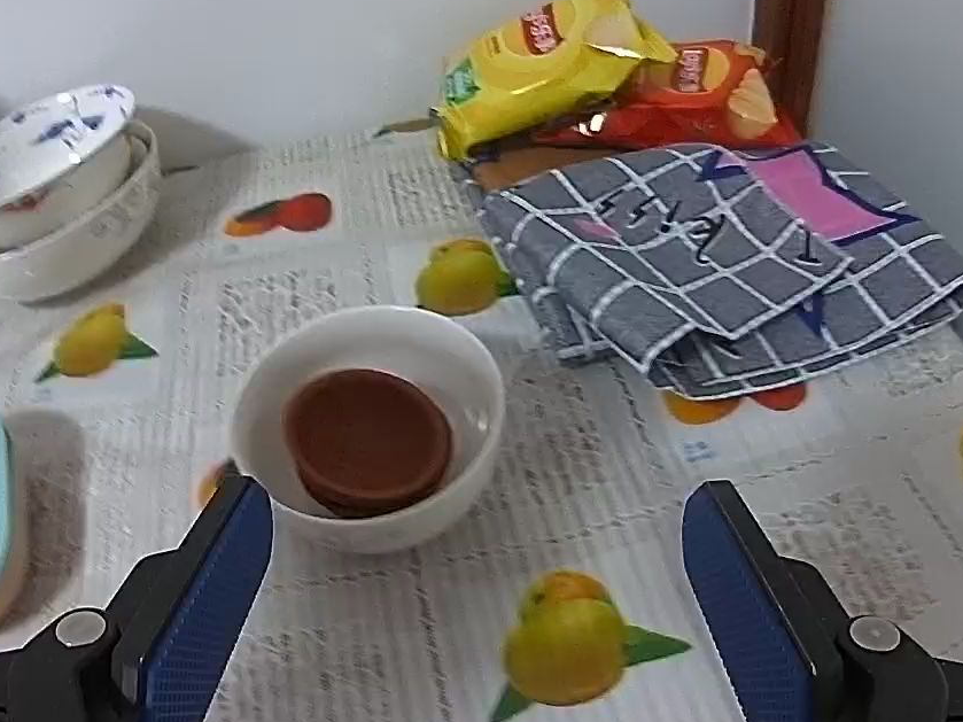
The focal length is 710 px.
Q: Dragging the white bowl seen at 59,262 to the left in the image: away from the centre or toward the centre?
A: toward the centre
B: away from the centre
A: B
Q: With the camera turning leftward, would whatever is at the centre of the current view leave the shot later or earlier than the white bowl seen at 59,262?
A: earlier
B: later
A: A
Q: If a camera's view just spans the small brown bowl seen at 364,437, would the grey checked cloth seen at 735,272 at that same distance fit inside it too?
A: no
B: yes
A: A
